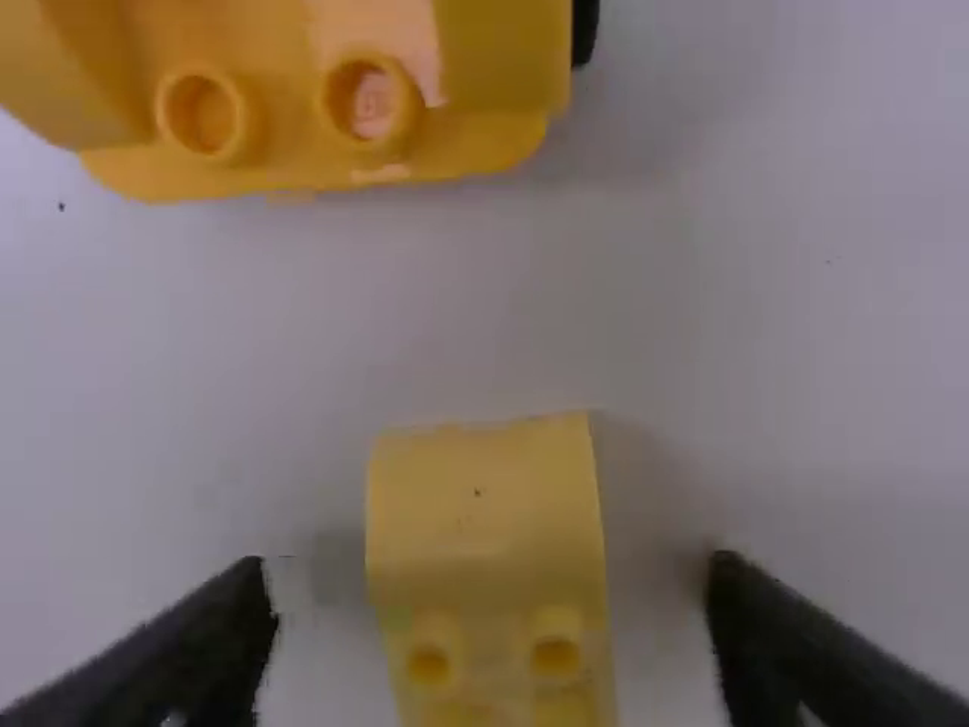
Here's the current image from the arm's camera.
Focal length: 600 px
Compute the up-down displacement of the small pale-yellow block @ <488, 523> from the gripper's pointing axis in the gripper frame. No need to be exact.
up 1 inch
